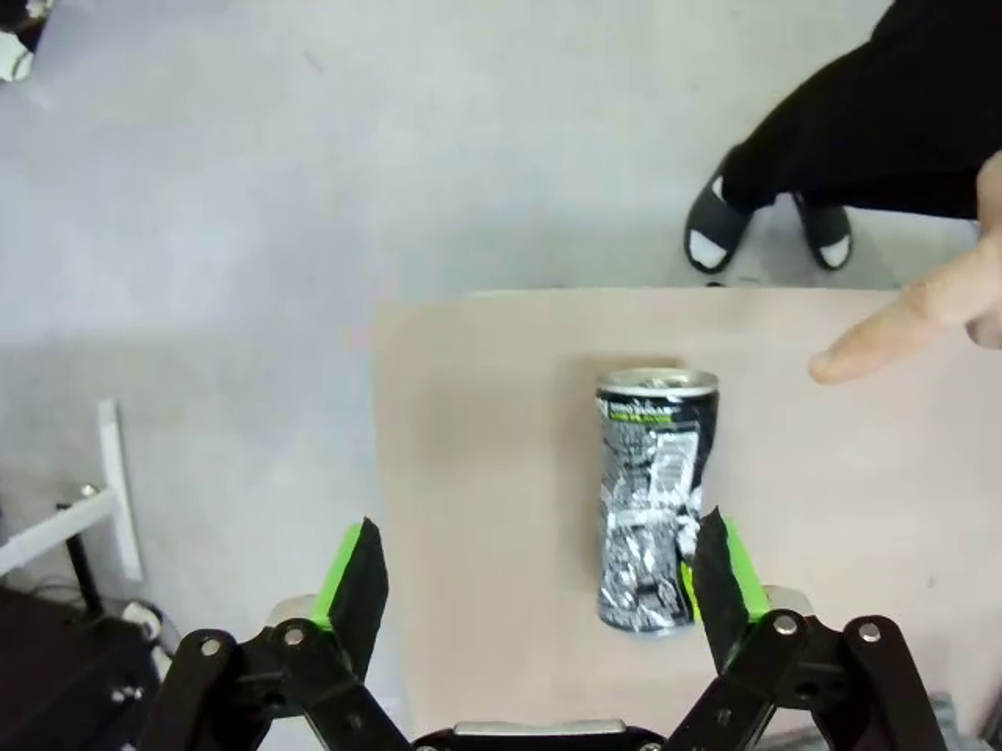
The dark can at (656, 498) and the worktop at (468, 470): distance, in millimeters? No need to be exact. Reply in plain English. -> Straight-line distance, the dark can at (656, 498) to the worktop at (468, 470): 90mm.
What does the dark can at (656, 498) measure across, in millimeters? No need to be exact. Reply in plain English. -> The breadth of the dark can at (656, 498) is about 41mm.
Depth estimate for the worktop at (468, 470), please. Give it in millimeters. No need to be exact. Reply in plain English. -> The worktop at (468, 470) lies at roughly 263mm from the camera.
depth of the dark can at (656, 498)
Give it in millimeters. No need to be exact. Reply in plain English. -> The range from the camera to the dark can at (656, 498) is 218mm.
